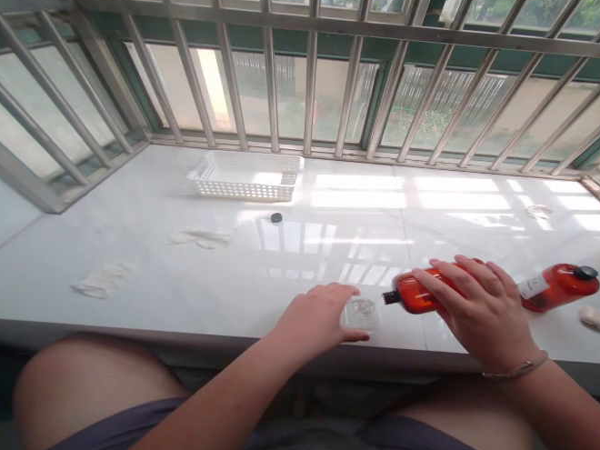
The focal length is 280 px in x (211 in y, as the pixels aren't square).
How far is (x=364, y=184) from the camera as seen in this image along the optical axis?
2.535 feet

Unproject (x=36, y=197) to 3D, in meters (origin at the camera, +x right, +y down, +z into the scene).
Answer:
(-0.539, -0.076, 0.636)

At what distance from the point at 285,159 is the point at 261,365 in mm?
624

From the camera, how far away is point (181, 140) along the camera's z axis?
2.956 feet

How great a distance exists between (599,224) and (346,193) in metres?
0.710

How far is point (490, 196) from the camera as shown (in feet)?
2.446

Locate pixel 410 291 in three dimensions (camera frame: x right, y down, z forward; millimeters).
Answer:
(156, 122, 384)

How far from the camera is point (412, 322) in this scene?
0.475m

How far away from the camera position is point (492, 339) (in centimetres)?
29.9

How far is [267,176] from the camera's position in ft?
2.593

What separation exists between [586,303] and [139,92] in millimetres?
1273

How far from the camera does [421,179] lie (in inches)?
30.83

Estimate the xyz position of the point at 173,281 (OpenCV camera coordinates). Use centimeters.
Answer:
(-22.9, 13.6, 55.2)

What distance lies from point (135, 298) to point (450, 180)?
0.849 meters

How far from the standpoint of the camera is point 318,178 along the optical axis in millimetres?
786

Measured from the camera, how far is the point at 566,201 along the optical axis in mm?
733

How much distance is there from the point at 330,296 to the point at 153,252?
0.389 meters
